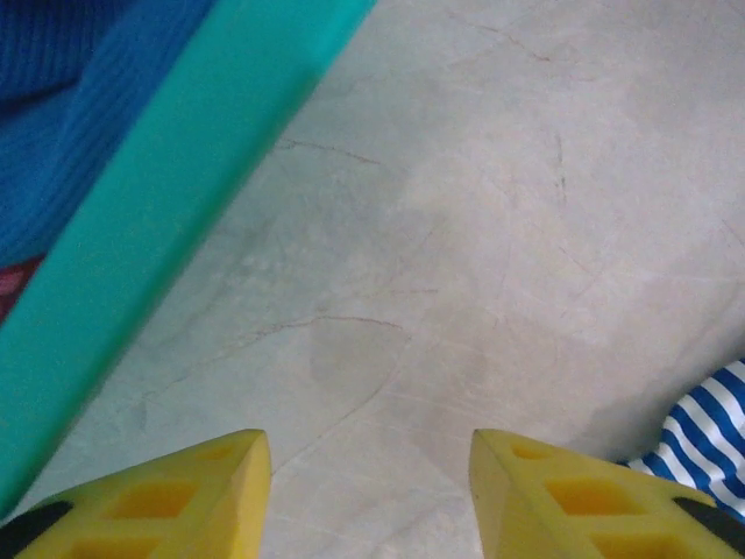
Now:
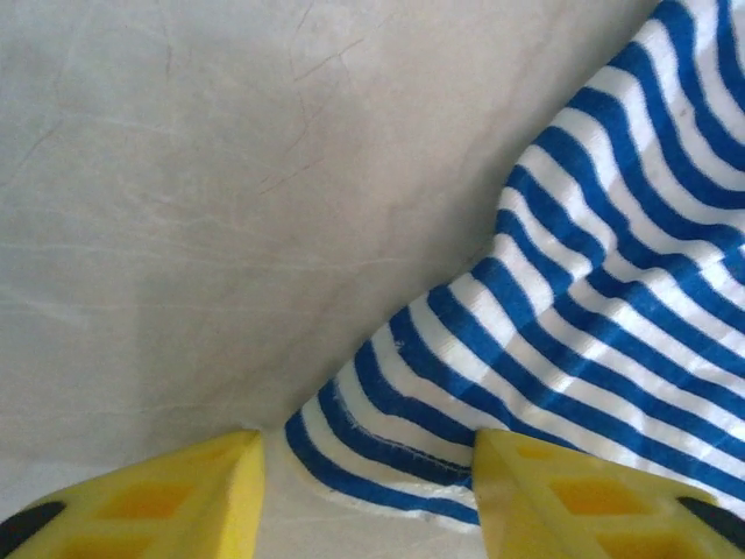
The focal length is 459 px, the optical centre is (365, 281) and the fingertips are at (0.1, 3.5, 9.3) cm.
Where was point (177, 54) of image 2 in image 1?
[500, 322]
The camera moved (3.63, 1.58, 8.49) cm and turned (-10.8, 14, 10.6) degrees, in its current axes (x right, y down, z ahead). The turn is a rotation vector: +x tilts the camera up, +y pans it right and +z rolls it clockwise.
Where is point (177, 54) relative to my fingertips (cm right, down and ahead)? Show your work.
In image 1: (500, 322)
Lens distortion: small
Without the rotation = (500, 322) rotated by (10.8, -14, -10.6) degrees = (382, 221)
Disparity in x = 382 − 177 = 205 px
Pixels from centre = 382 − 365 = 17 px
Depth = (focal length × move right − pixels from centre × move ahead) / disparity = (459 × 3.63 − 17 × 8.49) / 205 = (1666.17 − 144.33) / 205 = 1521.84 / 205 = 7.4 cm
Right of the camera = (x − centre x) × depth / focal length = (177 − 365) × 7.4 / 459 = -3.0 cm
Down from the camera = (y − centre y) × depth / focal length = (54 − 281) × 7.4 / 459 = -3.7 cm
Offset = (right, down, depth) − fingertips = (-3.0, -3.7, 7.4) − (0.1, 3.5, 9.3) = (-3.1, -7.2, -1.9) cm
Would closing now pinch that exact spot? no
